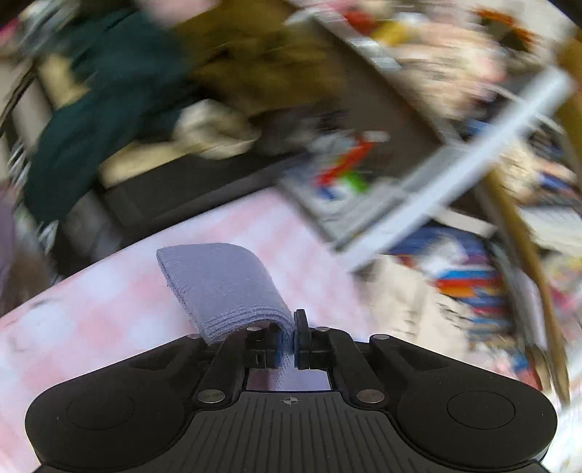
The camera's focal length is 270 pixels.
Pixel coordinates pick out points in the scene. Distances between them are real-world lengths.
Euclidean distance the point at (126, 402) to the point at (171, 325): 13.9 centimeters
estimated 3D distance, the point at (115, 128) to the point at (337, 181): 38.2 centimeters
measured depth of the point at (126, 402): 5.0 centimeters
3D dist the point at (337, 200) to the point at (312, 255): 14.5 centimeters
